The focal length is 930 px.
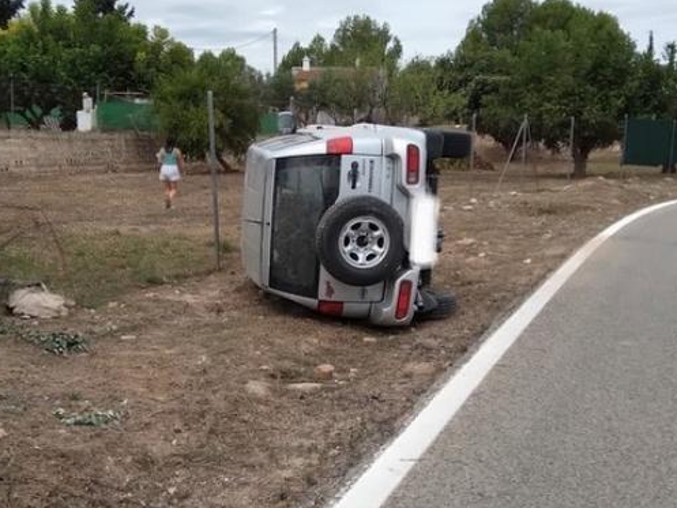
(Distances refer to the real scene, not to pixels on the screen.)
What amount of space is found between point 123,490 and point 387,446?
4.97 feet

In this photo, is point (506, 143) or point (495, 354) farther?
point (506, 143)

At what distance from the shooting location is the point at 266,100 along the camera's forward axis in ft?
168

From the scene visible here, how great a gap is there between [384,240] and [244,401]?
2.45 metres

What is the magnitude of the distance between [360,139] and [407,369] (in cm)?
217

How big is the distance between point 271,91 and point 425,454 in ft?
173

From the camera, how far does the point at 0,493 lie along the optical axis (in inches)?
165

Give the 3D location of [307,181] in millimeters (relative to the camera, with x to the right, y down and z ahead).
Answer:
(-276, -632, 8127)

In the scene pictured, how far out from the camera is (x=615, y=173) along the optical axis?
127ft

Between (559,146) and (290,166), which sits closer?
(290,166)

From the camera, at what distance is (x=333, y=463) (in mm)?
4926

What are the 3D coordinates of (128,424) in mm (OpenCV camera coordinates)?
(-1206, 979, 5290)

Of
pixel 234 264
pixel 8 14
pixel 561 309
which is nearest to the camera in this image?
pixel 561 309

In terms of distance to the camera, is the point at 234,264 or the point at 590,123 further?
the point at 590,123

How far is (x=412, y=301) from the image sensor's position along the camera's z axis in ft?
27.4

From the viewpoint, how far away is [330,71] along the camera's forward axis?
50030 mm

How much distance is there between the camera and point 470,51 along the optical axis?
62.9 meters

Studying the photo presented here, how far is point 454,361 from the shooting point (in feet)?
23.6

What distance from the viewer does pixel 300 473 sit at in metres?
4.79

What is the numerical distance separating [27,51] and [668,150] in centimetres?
2985

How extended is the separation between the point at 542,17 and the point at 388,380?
2826 inches

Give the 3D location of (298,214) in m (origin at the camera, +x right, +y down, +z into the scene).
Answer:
(-0.35, -0.35, 8.16)

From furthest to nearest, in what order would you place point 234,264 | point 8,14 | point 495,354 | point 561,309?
point 8,14 > point 234,264 > point 561,309 > point 495,354
